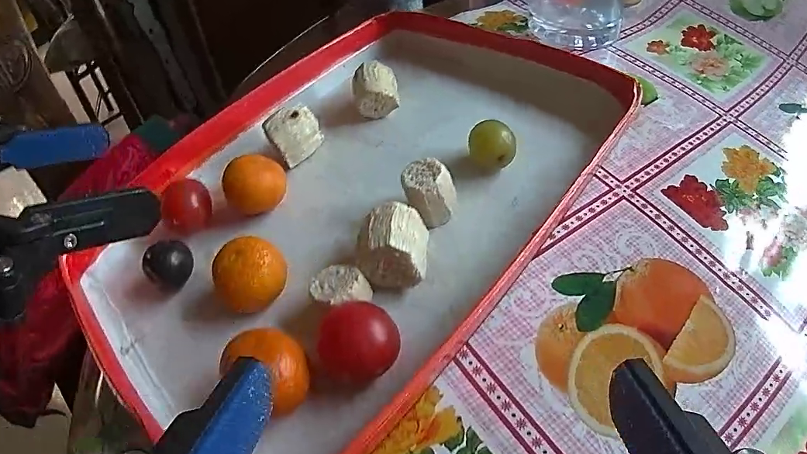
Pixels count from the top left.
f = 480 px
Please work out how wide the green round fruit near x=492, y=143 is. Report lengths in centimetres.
2.5cm.
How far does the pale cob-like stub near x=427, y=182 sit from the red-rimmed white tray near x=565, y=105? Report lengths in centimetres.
12.3cm.
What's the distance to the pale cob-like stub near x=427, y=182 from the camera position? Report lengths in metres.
0.217m.
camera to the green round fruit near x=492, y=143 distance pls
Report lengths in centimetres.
24.4cm.
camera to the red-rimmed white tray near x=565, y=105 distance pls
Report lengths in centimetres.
28.6cm.
